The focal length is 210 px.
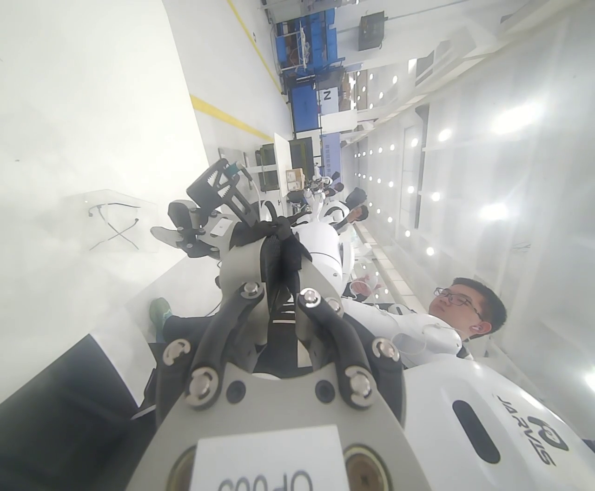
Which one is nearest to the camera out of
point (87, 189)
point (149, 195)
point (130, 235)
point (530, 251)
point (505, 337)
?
point (87, 189)

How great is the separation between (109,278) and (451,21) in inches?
268.44

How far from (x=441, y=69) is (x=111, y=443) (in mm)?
6869

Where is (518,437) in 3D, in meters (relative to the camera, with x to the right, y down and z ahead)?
(0.284, 0.236, 0.252)

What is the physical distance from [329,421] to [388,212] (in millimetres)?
7736

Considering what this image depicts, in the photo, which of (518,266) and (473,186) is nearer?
(518,266)

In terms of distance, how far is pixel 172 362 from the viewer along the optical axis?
6.9cm

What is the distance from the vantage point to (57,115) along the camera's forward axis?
28.0 centimetres

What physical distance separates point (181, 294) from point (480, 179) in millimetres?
5439

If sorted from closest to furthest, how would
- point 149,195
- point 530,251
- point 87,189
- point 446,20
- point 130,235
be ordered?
1. point 87,189
2. point 130,235
3. point 149,195
4. point 530,251
5. point 446,20

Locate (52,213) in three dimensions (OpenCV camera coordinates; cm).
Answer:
(-30.3, -4.0, 26.8)

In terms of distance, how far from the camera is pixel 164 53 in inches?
19.05

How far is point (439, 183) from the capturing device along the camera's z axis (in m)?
4.935

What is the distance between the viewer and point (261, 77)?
3.768 meters

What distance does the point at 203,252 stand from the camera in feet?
1.007

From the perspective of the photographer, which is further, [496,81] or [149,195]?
[496,81]

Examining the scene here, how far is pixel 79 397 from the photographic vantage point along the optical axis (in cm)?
55.1

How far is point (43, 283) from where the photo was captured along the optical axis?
0.256 metres

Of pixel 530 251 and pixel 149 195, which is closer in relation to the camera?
pixel 149 195

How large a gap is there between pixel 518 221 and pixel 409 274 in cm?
265.5

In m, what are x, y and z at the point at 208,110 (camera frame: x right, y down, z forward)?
(-0.762, -1.299, 2.020)

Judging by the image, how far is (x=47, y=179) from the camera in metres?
0.265

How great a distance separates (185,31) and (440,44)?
17.790ft
